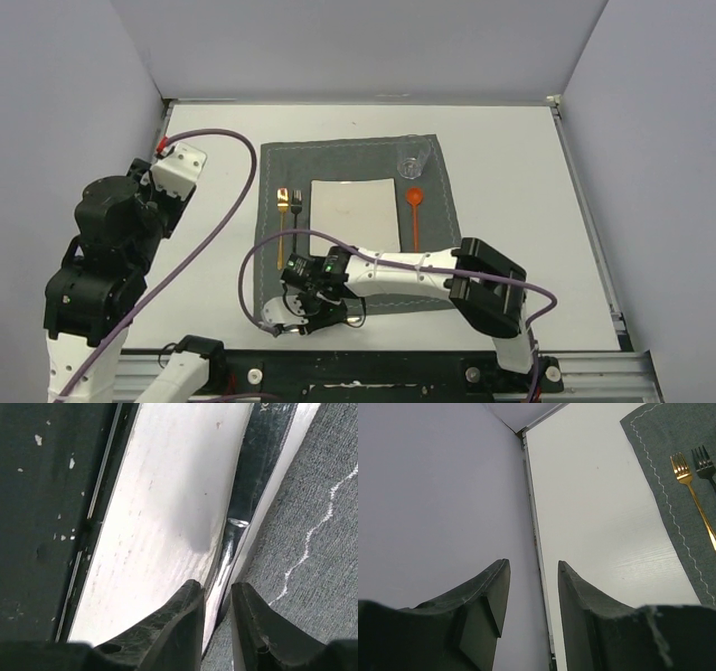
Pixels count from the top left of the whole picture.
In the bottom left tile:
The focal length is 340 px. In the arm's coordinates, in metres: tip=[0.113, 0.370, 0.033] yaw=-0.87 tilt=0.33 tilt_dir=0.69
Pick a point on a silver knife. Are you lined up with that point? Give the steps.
Silver knife: pixel (250, 470)
Spot straight below the gripper: (217, 569)
Offset right in the picture ≈ 0.014 m
Offset up in the picture ≈ 0.048 m
Picture right, in the arm's axes = (cos(yaw), sin(yaw)) = (cos(-0.87), sin(-0.87)) = (0.645, -0.764)
Picture up, in the arm's axes = (-sin(yaw), cos(yaw)) = (0.764, 0.645)
Move = offset right × picture right + offset up × picture up = 0.014 × (0.645, -0.764) + 0.048 × (0.764, 0.645) = (0.046, 0.020) m
New position = tip + move = (0.113, 0.370) + (0.046, 0.020) = (0.159, 0.390) m
Distance to move = √(0.046² + 0.020²) = 0.050 m
Lined up (within 0.02 m)? 0.050 ≥ 0.02, so no
